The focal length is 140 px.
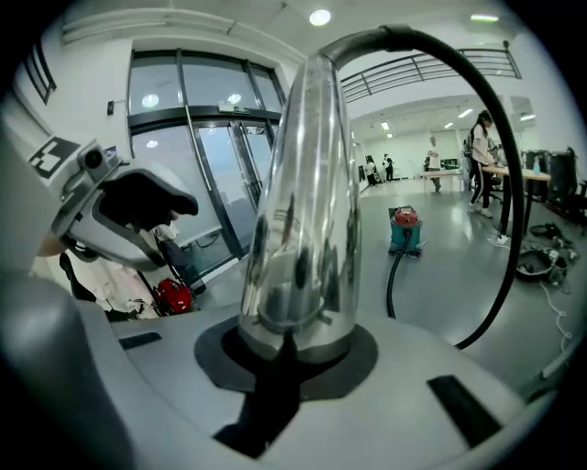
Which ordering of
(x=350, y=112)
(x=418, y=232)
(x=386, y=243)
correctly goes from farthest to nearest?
1. (x=350, y=112)
2. (x=386, y=243)
3. (x=418, y=232)

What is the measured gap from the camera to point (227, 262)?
87.95 inches

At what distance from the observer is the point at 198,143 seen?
180.5 centimetres

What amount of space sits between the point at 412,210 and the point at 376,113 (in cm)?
379.2

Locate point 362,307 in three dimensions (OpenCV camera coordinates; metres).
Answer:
(0.563, 0.597, 0.907)

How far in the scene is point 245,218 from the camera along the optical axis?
2.534 metres

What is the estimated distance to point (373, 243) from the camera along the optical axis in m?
1.644

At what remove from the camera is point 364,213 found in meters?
2.787

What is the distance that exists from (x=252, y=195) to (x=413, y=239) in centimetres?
255.9

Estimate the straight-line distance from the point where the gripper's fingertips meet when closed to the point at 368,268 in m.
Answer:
1.463

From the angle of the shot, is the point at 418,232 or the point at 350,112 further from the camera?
the point at 350,112

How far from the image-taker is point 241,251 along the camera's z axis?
243.5cm

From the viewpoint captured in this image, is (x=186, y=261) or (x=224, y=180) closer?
(x=186, y=261)

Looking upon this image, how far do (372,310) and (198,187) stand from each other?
2619mm

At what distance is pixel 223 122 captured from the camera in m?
2.030

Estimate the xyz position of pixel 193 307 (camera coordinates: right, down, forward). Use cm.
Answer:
(-116.2, 96.7, 136.8)

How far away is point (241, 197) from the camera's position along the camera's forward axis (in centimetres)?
246.0

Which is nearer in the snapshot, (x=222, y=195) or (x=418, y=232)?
(x=418, y=232)

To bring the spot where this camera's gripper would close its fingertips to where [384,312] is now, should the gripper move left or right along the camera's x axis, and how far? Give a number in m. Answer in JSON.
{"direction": "right", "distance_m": 0.689}

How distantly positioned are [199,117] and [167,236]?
2.028 meters

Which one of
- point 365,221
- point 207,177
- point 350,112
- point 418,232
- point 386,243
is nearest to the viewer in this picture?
point 418,232

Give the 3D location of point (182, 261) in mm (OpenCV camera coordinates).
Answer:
(-1115, 337, 1221)

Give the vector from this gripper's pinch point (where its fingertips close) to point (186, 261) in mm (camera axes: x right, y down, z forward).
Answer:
(-1096, 295, 1173)

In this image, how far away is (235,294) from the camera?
4.918 ft

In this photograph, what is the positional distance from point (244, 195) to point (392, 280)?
8.208 feet

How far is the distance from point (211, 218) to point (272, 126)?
2.565 m

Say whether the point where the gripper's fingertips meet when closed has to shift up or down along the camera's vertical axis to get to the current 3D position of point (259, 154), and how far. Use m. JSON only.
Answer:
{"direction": "up", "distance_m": 1.590}
